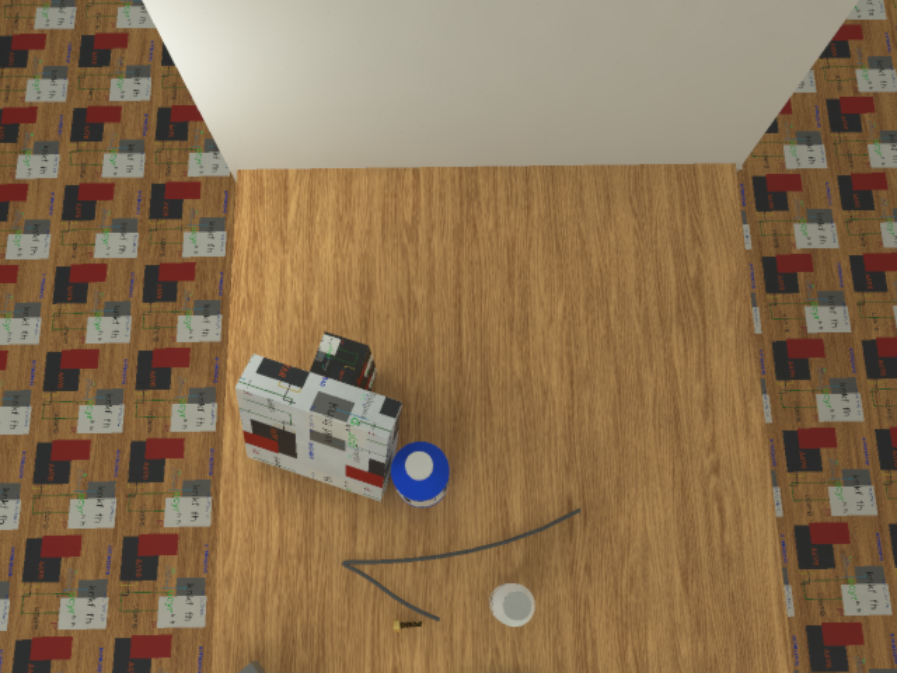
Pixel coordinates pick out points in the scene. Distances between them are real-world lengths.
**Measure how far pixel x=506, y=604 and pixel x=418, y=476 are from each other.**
about 16.5 cm

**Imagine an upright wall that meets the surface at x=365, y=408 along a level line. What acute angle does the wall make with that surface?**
about 71°

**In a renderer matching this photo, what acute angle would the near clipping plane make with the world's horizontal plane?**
about 16°

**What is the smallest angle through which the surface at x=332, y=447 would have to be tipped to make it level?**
about 71°

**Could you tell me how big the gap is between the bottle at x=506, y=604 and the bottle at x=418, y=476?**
about 12.4 cm

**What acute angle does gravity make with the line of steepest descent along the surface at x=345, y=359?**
about 90°

